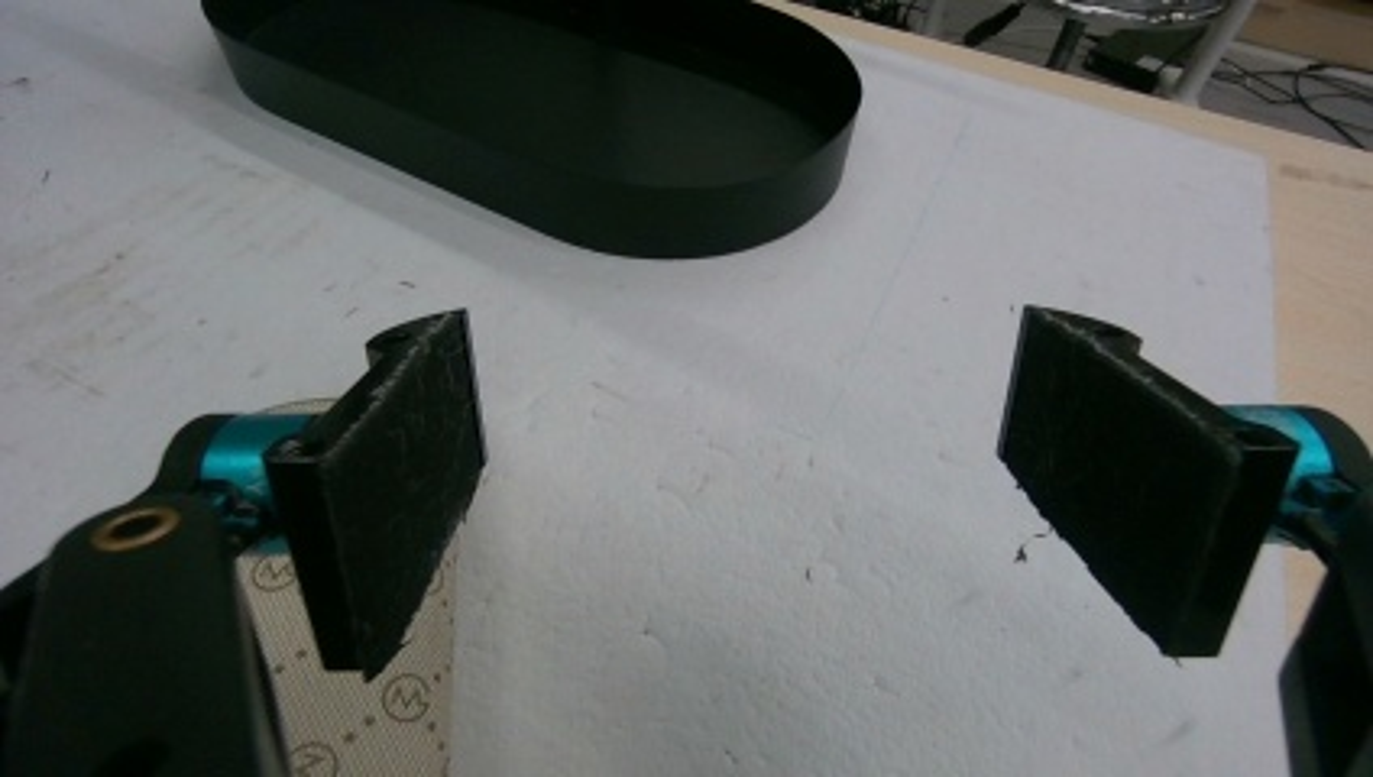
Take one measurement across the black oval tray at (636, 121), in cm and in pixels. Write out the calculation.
Actual size ≈ 22.0 cm
Edges: (309, 127), (850, 127)
Apparent size = 850 − 309 = 541 px
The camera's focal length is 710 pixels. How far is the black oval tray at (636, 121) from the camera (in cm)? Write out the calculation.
Depth = focal length × actual size / apparent size = 710 × 22.0 / 541 = 28.9 cm
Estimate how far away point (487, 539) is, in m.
0.17
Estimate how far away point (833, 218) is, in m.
0.27
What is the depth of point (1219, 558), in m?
0.07
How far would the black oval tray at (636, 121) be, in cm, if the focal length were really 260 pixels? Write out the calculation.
Depth = focal length × actual size / apparent size = 260 × 22.0 / 541 = 10.6 cm
